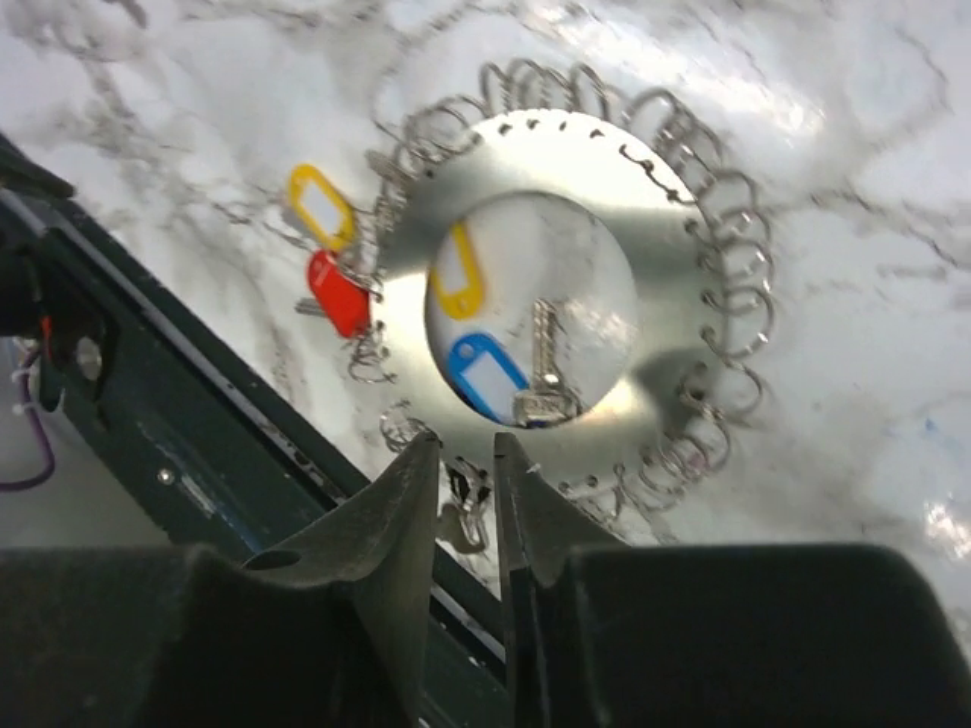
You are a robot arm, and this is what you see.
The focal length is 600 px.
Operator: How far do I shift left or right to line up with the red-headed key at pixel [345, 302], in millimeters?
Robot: From here, 59 mm left.
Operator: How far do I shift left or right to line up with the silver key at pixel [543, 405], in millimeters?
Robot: From here, 27 mm right.
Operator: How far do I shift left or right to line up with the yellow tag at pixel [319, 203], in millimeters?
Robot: From here, 71 mm left.
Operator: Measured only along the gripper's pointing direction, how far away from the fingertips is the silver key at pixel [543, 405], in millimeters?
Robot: 55 mm along the approach axis.
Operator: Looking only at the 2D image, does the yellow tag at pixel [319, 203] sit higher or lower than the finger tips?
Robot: The yellow tag at pixel [319, 203] is higher in the 2D image.
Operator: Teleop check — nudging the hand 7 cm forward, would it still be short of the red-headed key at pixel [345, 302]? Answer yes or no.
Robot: yes
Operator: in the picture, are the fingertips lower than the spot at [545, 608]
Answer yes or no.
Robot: No.
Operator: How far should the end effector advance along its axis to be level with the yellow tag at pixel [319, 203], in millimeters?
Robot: That'd be 153 mm.
